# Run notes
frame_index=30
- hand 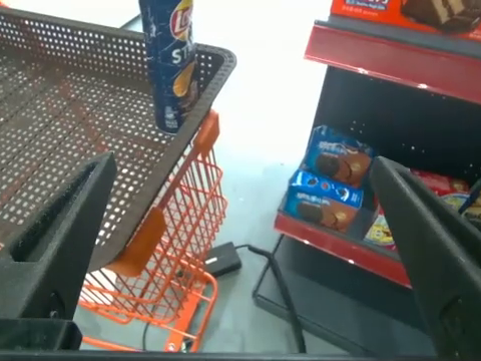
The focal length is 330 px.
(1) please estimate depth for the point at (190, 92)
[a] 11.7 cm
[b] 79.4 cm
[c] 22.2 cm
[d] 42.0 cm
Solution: [d] 42.0 cm
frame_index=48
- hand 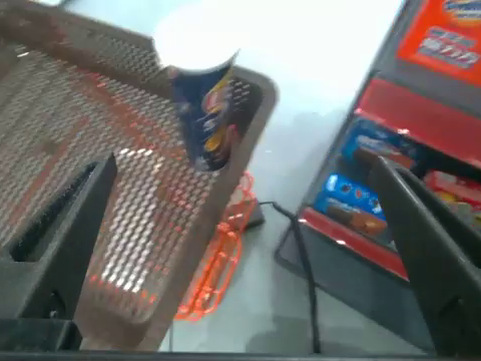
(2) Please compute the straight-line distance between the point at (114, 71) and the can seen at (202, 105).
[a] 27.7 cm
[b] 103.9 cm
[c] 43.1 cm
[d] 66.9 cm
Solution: [a] 27.7 cm
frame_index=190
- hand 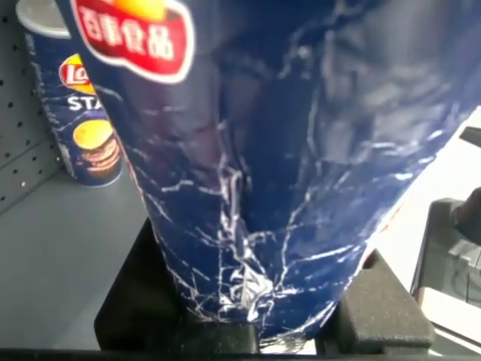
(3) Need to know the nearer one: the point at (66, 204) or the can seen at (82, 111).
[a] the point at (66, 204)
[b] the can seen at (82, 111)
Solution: [b] the can seen at (82, 111)
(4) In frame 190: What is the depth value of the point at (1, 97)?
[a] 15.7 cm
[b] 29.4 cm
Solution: [b] 29.4 cm
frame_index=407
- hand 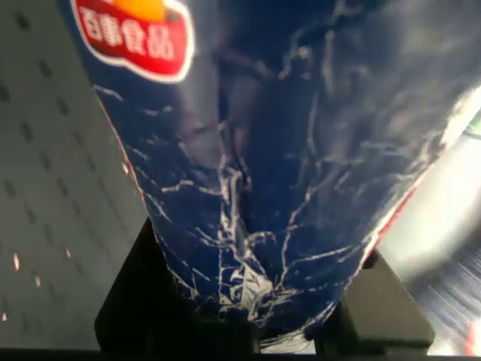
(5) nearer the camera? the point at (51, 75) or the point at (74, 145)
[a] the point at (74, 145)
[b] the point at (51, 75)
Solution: [b] the point at (51, 75)
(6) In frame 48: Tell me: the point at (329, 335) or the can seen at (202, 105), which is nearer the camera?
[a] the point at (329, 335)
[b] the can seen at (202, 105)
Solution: [b] the can seen at (202, 105)
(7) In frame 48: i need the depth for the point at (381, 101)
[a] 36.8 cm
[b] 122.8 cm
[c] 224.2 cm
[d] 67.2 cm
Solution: [a] 36.8 cm
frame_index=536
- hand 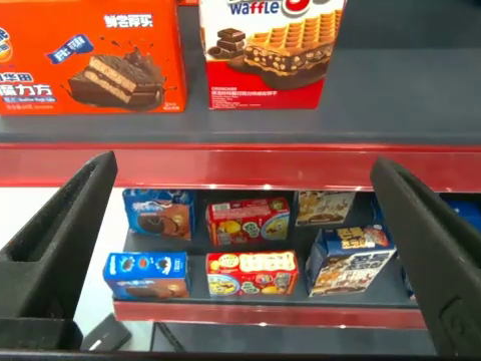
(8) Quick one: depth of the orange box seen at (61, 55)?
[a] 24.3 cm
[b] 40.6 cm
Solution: [a] 24.3 cm
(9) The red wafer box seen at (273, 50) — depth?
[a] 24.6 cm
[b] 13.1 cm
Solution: [a] 24.6 cm
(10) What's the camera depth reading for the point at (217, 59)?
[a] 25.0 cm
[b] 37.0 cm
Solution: [a] 25.0 cm
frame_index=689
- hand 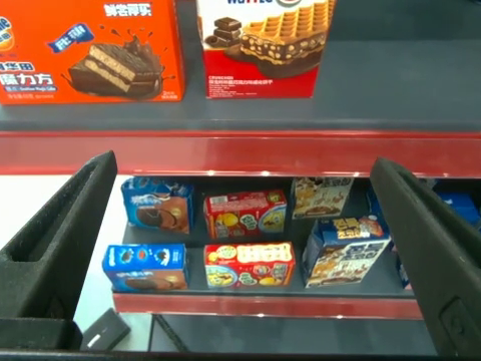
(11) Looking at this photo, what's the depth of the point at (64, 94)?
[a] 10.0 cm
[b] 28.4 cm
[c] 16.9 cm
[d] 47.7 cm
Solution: [b] 28.4 cm
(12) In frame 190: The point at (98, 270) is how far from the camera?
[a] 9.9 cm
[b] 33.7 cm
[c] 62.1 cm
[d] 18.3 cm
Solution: [b] 33.7 cm
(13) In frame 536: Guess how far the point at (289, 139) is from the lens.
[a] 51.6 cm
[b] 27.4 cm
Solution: [b] 27.4 cm
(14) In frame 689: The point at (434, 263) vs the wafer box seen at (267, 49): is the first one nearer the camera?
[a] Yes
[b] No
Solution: [a] Yes
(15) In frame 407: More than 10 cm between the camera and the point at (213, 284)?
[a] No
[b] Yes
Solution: [a] No
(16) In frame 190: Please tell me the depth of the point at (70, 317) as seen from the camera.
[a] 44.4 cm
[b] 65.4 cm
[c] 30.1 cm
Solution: [c] 30.1 cm
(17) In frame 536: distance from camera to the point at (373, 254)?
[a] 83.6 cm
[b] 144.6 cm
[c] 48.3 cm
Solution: [c] 48.3 cm
